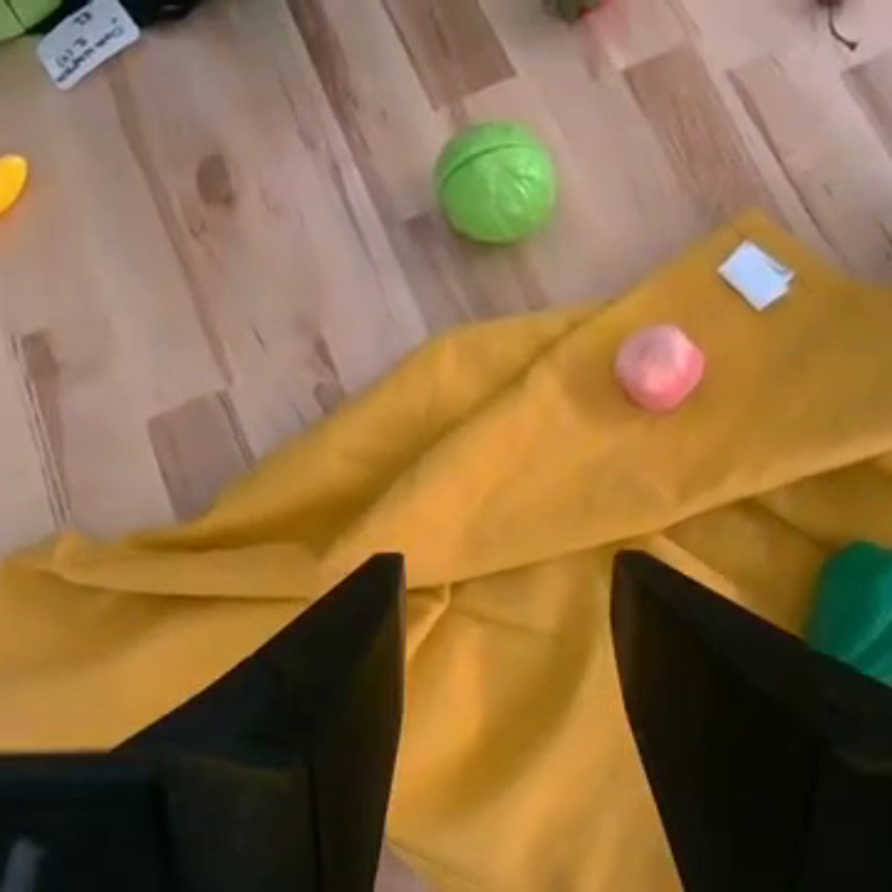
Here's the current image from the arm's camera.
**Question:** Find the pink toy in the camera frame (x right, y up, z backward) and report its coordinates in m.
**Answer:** (0.083, 0.032, -0.305)

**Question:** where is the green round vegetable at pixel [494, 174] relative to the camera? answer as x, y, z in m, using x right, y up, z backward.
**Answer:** (0.021, 0.112, -0.329)

